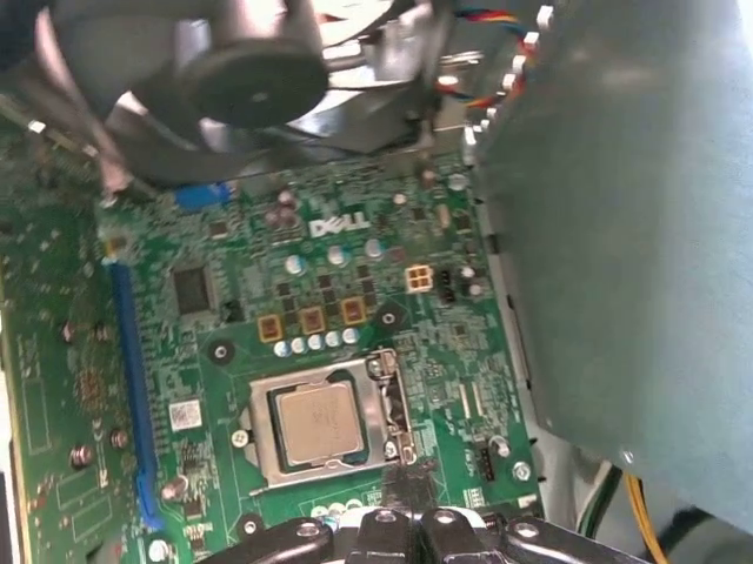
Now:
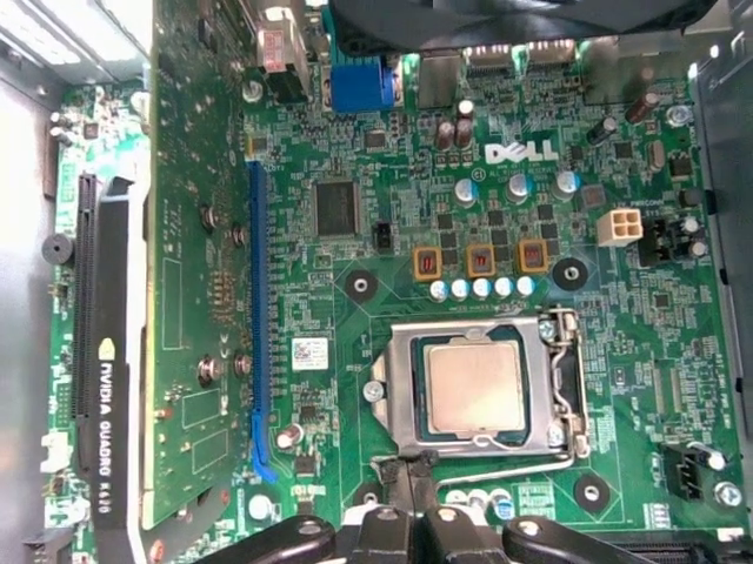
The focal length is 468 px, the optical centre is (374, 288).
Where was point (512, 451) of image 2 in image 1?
[357, 468]
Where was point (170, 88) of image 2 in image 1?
[11, 245]
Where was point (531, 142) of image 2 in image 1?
[346, 215]
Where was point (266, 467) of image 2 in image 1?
[155, 517]
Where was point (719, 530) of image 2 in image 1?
[519, 499]
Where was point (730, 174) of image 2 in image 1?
[501, 223]
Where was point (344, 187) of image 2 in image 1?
[196, 272]
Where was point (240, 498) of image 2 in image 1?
[141, 546]
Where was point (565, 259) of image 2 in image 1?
[382, 307]
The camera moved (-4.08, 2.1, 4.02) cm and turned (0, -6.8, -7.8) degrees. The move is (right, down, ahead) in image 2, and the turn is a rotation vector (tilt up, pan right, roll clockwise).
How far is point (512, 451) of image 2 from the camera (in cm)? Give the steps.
Same point in image 1: (357, 468)
Lens distortion: small
Without the rotation = (357, 468) rotated by (0, 6.8, 7.8) degrees = (388, 468)
Shift in x = 388 - 512 = -124 px
Pixels from centre = 388 - 374 = 14 px
Depth = (focal length * move right - pixels from centre * move ahead) / shift = (468 * (-4.08) - 14 * 4.02) / (-124) = (-1909.44 - 56.28) / (-124) = -1965.72 / (-124) = 15.9 cm
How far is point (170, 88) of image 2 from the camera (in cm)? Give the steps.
Same point in image 1: (11, 245)
Lens distortion: small
Without the rotation = (11, 245) rotated by (0, 6.8, 7.8) degrees = (101, 207)
Shift in y = 207 - 88 = 119 px
Pixels from centre = 207 - 288 = -81 px
Depth = (focal length * move down - pixels from centre * move ahead) / shift = (468 * 2.1 - (-81) * 4.02) / 119 = (982.8 - (-325.62)) / 119 = 1308.42 / 119 = 11.0 cm
